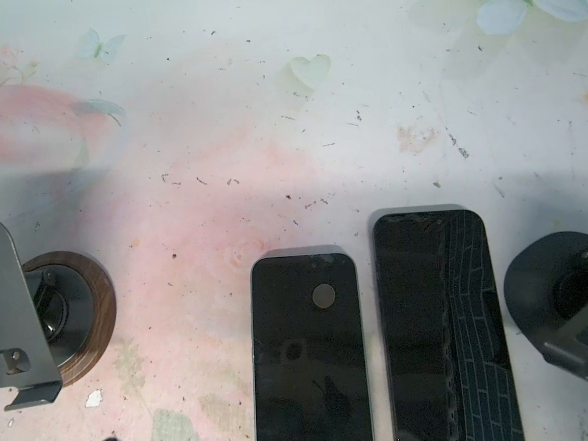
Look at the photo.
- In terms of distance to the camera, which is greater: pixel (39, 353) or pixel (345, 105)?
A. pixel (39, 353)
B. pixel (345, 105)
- B. pixel (345, 105)
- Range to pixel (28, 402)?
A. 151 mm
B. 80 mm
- A. 151 mm
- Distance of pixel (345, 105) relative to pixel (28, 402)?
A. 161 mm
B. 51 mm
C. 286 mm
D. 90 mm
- C. 286 mm
